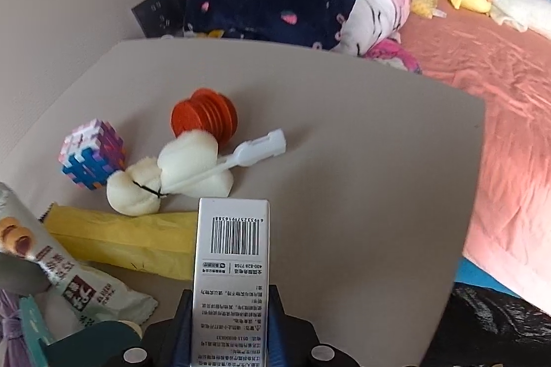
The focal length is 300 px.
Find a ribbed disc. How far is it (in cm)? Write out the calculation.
Location: (205, 115)
Endpoints: (173, 107), (237, 126)
Size in pixels = sqrt((237 - 173)^2 + (126 - 107)^2) = 67 px
True size: about 4.4 cm
Distance = focal length * true size / size in pixels = 300 * 4.4 / 67 = 19.7 cm
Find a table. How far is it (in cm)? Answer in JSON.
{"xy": [353, 147], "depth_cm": 18.1}
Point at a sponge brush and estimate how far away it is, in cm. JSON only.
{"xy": [175, 174], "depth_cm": 17.0}
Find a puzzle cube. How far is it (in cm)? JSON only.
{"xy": [92, 155], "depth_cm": 20.5}
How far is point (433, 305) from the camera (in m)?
0.12
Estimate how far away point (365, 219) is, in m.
0.16
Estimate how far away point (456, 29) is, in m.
0.61
